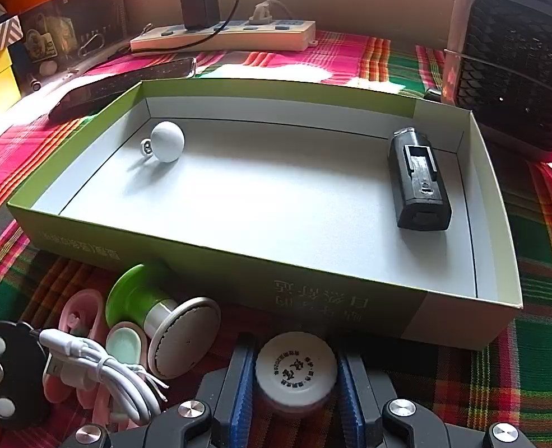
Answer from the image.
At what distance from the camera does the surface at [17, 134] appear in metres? roughly 0.299 metres
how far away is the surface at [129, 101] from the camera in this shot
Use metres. roughly 0.235 metres
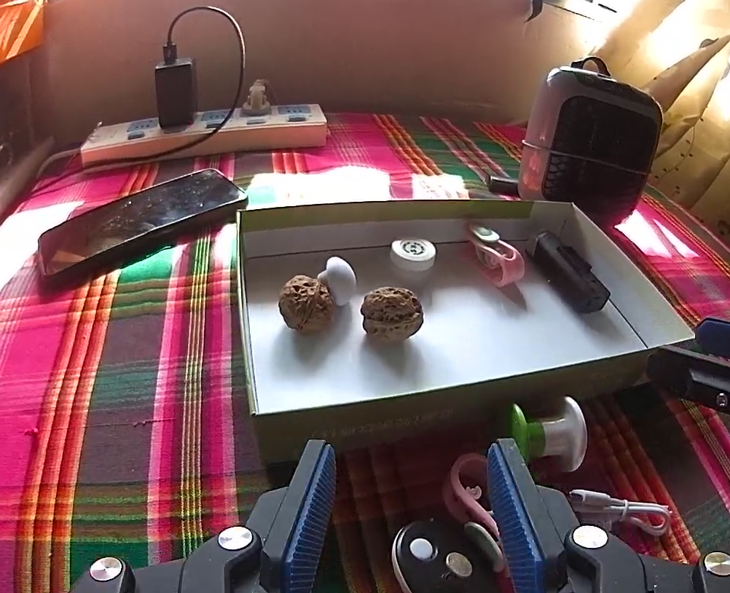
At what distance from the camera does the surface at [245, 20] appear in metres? roughly 0.476 metres
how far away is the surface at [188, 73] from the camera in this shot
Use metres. roughly 0.375 metres
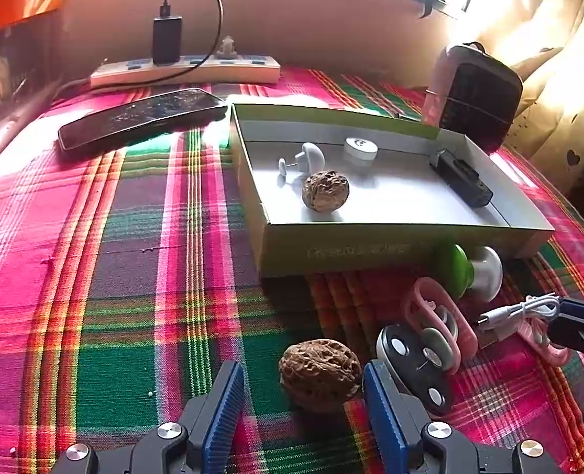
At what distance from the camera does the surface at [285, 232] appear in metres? roughly 0.137 metres
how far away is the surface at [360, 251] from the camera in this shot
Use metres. roughly 0.158 metres
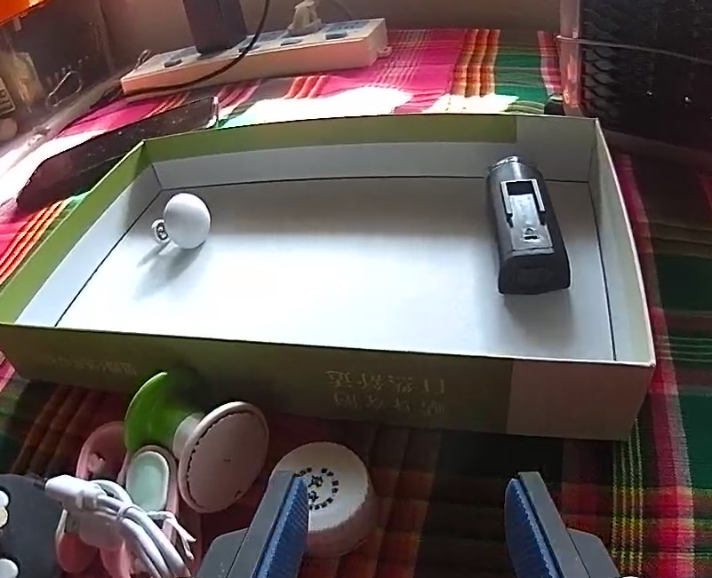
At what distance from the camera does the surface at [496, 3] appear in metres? roughly 0.503 metres
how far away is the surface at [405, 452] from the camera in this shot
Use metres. roughly 0.156 metres
